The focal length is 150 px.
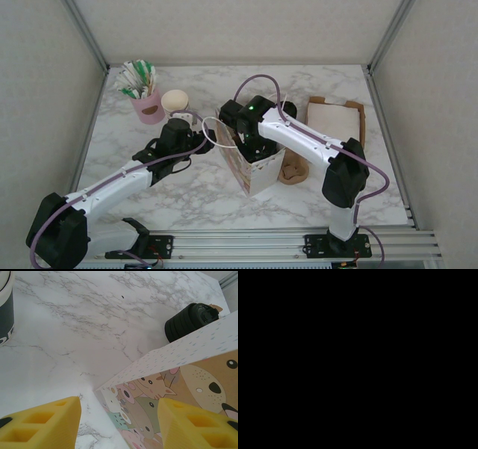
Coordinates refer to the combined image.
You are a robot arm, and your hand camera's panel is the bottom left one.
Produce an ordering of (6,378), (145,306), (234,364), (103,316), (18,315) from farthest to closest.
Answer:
(145,306) → (103,316) → (18,315) → (6,378) → (234,364)

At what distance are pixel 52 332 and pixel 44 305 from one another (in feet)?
0.166

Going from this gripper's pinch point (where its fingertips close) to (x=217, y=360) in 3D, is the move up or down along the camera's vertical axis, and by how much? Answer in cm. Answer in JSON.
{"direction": "up", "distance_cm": 2.9}

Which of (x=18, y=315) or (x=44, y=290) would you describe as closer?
(x=18, y=315)

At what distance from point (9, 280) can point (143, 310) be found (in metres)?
0.278

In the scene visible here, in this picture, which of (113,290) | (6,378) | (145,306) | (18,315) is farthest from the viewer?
(145,306)

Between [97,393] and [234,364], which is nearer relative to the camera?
[234,364]

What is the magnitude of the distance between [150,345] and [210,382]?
255 millimetres

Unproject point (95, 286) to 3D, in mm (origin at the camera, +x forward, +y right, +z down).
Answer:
(298, -48, -150)

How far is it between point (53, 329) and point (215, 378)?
0.229m

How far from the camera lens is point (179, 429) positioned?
2.51 inches

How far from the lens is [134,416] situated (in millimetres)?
152

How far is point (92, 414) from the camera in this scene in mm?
222

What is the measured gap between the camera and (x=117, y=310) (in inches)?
12.08

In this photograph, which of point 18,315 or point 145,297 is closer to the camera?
point 18,315

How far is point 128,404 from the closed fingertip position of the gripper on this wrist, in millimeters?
62

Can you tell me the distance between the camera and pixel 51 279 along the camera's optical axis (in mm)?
256

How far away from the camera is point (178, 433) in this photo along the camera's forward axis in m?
0.064

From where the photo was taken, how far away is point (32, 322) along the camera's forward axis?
0.219 meters

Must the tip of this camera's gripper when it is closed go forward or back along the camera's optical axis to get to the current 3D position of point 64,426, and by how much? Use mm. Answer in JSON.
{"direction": "back", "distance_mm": 26}

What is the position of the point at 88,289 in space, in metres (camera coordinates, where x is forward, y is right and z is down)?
(0.288, -0.059, -0.139)

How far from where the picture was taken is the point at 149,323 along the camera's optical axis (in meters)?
0.341

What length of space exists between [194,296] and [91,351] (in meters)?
0.434

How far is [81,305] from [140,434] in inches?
9.16

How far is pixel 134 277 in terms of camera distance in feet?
1.207

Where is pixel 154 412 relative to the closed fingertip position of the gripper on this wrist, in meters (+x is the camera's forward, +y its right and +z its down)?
(0.025, 0.029, 0.014)

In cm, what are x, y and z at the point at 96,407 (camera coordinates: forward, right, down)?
(22.7, -3.4, 7.6)
